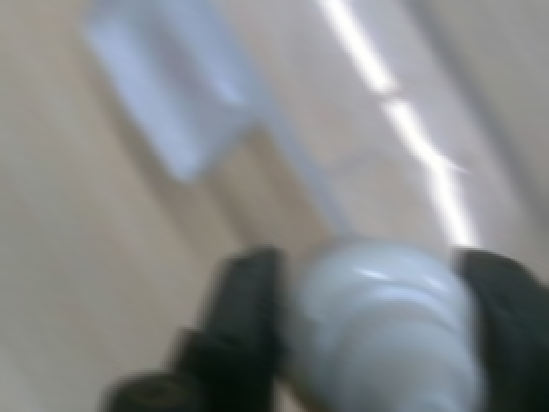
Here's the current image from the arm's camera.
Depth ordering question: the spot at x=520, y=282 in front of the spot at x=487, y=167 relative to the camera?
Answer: yes
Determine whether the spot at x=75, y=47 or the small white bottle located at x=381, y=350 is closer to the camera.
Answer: the small white bottle located at x=381, y=350
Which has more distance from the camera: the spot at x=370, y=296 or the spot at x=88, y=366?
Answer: the spot at x=88, y=366
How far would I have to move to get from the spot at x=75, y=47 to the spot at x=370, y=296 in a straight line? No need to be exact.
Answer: ~9 in
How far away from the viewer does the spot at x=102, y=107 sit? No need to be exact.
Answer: ~11 in
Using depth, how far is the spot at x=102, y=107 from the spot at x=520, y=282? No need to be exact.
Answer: ~9 in
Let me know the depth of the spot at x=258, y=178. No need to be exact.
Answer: ~11 in
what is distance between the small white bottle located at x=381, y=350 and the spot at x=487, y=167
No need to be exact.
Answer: ~9 in
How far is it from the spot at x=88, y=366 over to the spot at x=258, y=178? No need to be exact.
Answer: ~4 in
